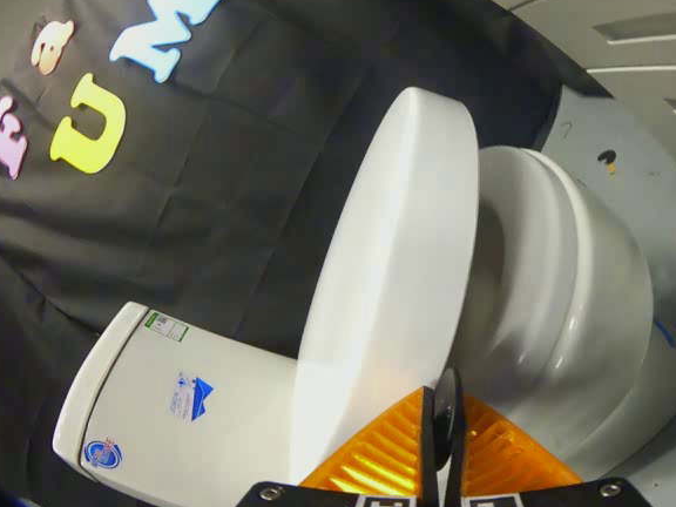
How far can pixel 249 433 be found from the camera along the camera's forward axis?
417 millimetres

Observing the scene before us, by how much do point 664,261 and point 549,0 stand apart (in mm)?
583

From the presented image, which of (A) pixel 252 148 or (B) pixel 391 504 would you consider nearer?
(B) pixel 391 504

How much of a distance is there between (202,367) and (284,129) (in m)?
0.791

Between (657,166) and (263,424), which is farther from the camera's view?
(657,166)

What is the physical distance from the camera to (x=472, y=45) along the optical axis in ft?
3.149

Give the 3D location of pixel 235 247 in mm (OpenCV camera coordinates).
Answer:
(-322, -17, 1142)

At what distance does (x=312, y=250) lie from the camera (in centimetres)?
115.8

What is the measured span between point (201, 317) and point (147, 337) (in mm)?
718

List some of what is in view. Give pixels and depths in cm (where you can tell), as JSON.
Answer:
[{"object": "black cloth wall", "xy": [214, 148], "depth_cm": 104.6}, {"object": "toilet bowl", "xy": [566, 301]}, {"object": "cistern", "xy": [178, 406], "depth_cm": 42.0}, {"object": "toilet lid", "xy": [390, 277]}]

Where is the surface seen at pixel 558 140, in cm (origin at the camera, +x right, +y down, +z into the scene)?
(69.6, -42.3, 102.1)

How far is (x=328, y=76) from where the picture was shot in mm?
986

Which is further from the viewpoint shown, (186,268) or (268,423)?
(186,268)

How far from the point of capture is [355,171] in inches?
42.51

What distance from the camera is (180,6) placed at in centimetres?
89.6

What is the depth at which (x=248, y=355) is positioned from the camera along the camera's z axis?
56.2 centimetres

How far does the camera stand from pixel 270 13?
35.97 inches

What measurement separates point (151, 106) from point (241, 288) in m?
0.715
